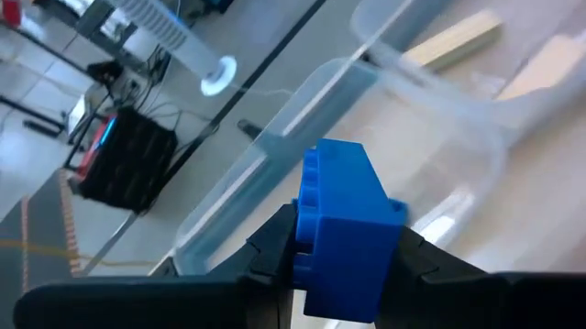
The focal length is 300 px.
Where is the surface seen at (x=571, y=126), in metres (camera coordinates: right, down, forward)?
(0.191, -0.026, 0.200)

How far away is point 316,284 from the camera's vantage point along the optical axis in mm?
76

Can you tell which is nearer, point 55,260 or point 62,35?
point 55,260

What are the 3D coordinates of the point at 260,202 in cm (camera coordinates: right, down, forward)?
(-3.2, 3.8, 30.3)

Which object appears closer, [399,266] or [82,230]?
[399,266]

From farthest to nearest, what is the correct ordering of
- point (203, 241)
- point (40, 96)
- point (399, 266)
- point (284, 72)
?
1. point (40, 96)
2. point (284, 72)
3. point (203, 241)
4. point (399, 266)

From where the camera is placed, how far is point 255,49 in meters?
1.91

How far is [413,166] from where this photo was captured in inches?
9.48

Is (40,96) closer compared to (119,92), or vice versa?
(119,92)

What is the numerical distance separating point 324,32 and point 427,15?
1.50 metres

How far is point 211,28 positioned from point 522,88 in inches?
96.92

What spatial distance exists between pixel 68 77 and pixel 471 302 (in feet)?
12.48

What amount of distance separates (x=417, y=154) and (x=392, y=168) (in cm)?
2.3

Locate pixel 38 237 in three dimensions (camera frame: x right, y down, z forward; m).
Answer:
(-2.097, 0.604, 2.434)

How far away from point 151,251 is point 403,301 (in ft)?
6.13

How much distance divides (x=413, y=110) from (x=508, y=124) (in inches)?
2.93

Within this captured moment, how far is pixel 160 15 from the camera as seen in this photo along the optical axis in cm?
166.8

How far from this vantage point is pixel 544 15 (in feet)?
0.77

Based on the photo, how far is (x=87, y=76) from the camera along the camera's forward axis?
278.9 centimetres

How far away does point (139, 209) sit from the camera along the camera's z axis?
1818mm

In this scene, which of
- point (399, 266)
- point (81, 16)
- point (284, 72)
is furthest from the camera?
point (81, 16)

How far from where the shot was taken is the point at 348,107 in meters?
0.29

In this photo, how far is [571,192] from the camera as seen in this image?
186 millimetres
